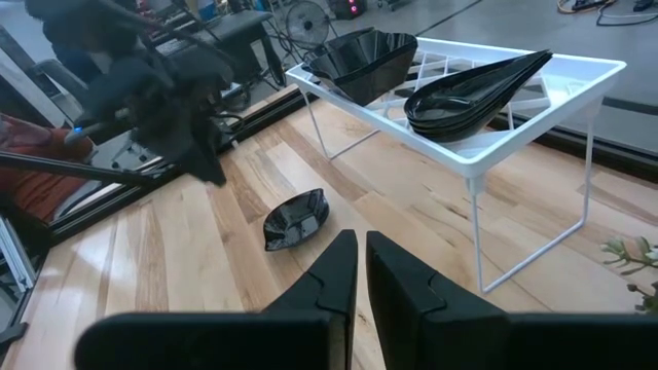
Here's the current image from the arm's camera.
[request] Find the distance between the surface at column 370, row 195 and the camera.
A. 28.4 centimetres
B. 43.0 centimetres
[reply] B.
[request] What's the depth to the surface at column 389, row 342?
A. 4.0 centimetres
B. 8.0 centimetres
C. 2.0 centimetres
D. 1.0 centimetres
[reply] B.
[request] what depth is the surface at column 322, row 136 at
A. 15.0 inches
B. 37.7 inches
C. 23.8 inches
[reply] C.
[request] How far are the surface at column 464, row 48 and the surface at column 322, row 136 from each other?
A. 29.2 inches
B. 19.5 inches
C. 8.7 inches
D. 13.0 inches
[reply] D.
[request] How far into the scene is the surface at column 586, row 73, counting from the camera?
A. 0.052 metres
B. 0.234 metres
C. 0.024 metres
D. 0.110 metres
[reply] B.
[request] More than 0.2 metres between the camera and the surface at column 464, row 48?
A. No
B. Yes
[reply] B.
